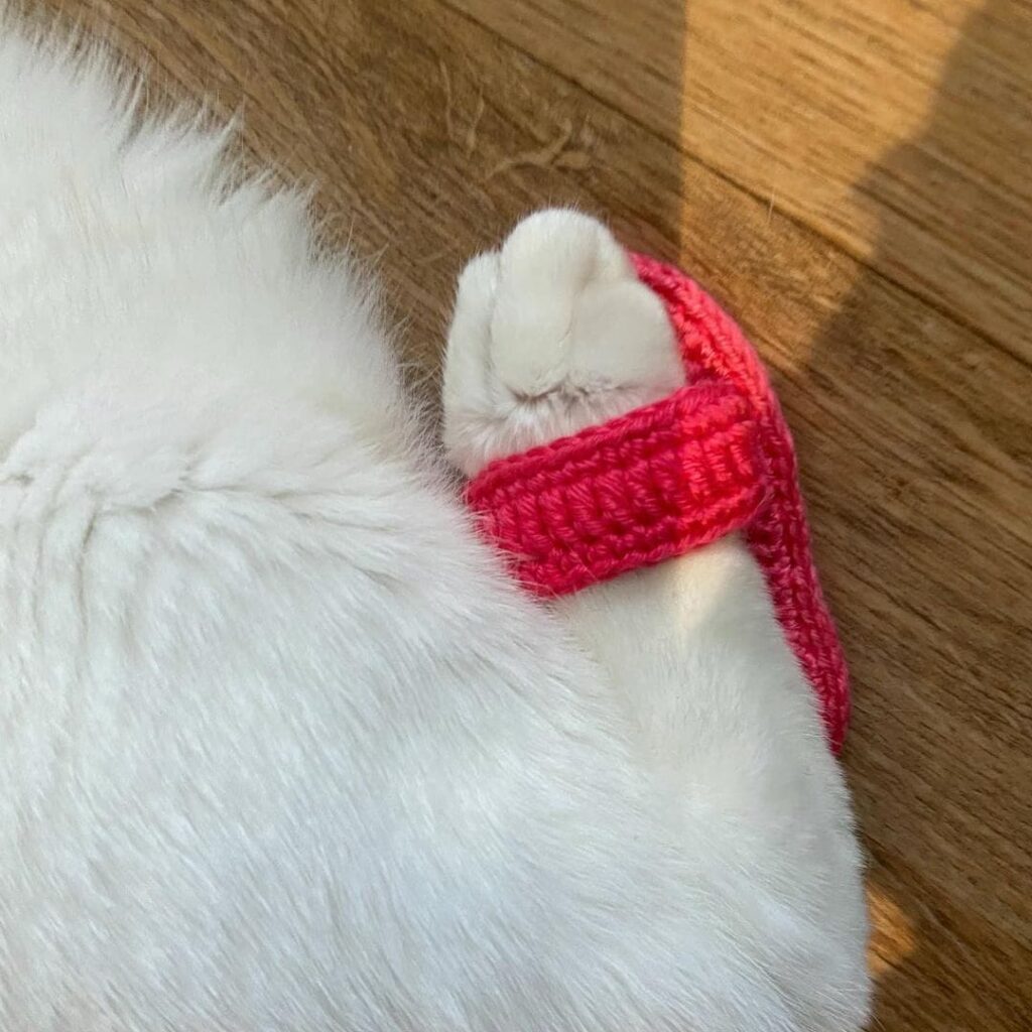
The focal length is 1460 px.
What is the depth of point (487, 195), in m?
0.226
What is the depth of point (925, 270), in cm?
21.1
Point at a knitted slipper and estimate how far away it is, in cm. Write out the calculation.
Pixel: (676, 486)
Opposite edges: (582, 432), (846, 668)
Span in the image = sqrt((846 - 582)^2 + (668 - 432)^2) = 354 px
Actual span ≈ 4.6 cm
Distance = focal length * actual span / span in the image = 1460 * 4.6 / 354 = 19.0 cm
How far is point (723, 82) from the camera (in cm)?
21.6
